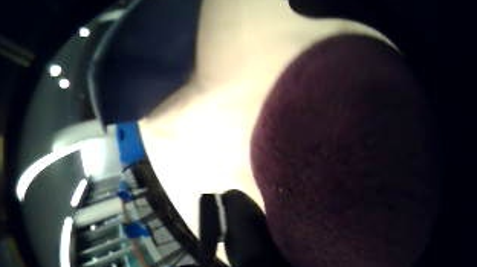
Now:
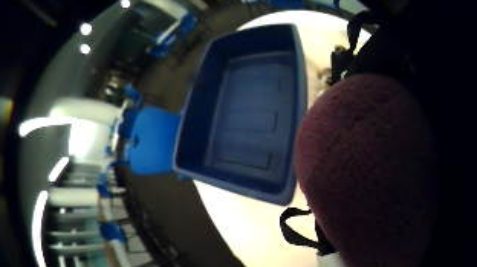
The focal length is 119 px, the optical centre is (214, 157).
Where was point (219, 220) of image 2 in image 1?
[167, 183]
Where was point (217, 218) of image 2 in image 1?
[165, 181]
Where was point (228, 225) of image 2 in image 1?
[174, 187]
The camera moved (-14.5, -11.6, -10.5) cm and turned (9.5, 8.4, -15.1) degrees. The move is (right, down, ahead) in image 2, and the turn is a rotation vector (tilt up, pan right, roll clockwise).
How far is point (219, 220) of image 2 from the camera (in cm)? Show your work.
Same point in image 1: (167, 183)
Lens distortion: too large to triangulate
Depth by eye ≈ 29.1 cm
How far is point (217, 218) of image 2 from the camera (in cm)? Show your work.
Same point in image 1: (165, 181)
Lens distortion: too large to triangulate
Depth by eye ≈ 29.4 cm
